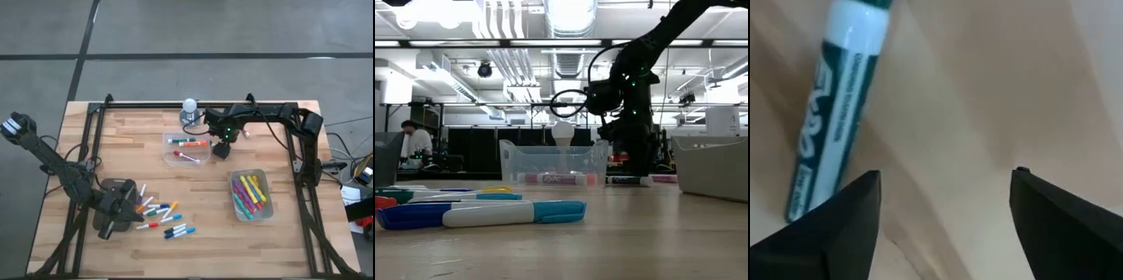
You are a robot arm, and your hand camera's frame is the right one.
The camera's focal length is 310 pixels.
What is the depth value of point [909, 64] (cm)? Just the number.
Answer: 10.5
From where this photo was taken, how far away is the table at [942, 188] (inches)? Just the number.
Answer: 4.9
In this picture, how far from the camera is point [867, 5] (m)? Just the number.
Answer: 0.089
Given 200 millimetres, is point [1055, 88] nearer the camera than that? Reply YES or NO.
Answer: YES
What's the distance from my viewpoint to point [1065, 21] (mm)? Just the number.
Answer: 102
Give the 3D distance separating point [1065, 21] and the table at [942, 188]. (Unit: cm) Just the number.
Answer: 7.3
